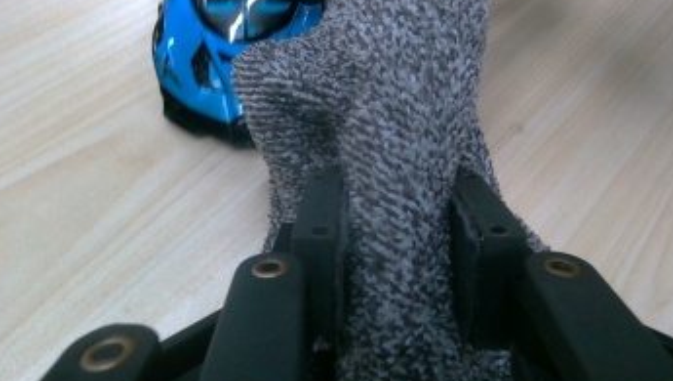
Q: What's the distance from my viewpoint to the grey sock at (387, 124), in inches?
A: 3.0
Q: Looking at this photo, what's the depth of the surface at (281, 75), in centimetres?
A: 8.5
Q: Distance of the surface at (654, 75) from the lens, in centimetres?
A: 19.6
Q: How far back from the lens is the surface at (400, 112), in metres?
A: 0.077
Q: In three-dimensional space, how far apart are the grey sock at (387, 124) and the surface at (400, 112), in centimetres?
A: 0.4
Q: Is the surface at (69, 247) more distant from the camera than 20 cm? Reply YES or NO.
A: NO
